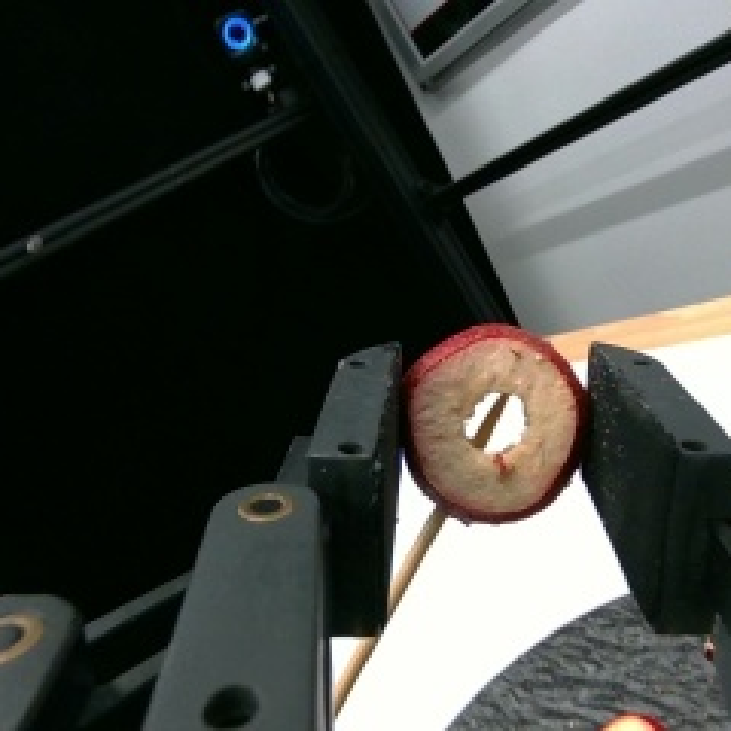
<question>Not the length, the width: how wide is the red fruit at (491, 488) in cm?</question>
<answer>2.8</answer>
<question>How far is the round black textured plate at (604, 668) to the red fruit at (491, 488) in cm?</question>
<answer>14.4</answer>
<question>In terms of distance to the camera, which is greater: the red fruit at (491, 488) or the round black textured plate at (604, 668)?</question>
<answer>round black textured plate</answer>
